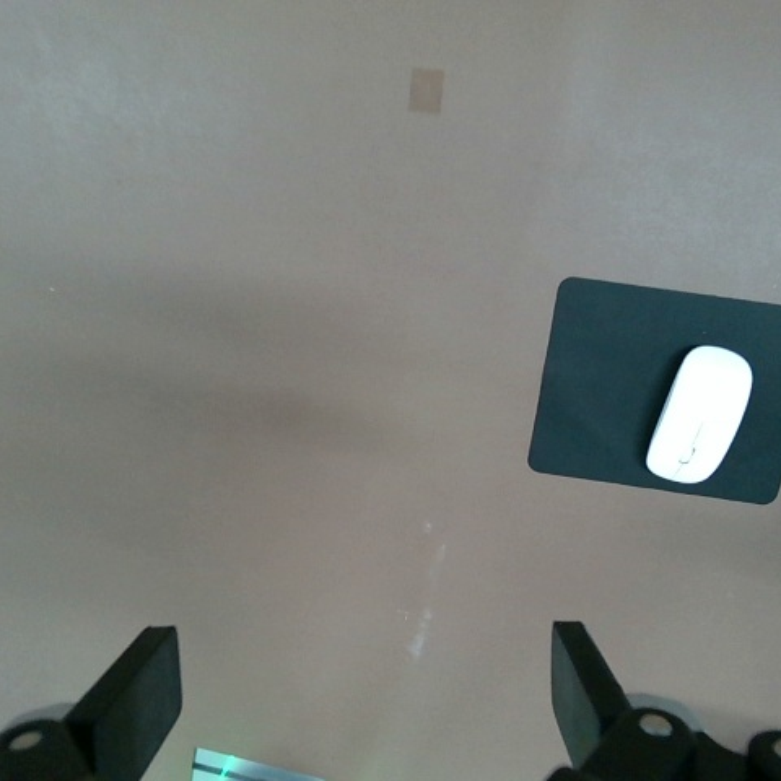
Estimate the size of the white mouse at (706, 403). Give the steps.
True size: about 11.0 cm
Endpoints: (675, 481), (727, 351)
Size in pixels = sqrt((727 - 675)^2 + (481 - 351)^2) = 140 px
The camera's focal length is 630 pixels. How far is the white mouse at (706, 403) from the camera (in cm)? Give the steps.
Distance = focal length * true size / size in pixels = 630 * 11.0 / 140 = 49.5 cm
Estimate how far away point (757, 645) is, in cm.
55.2
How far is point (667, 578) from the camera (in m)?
0.544
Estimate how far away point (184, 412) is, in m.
0.544
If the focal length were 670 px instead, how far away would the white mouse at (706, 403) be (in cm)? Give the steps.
Distance = focal length * true size / size in pixels = 670 * 11.0 / 140 = 52.6 cm
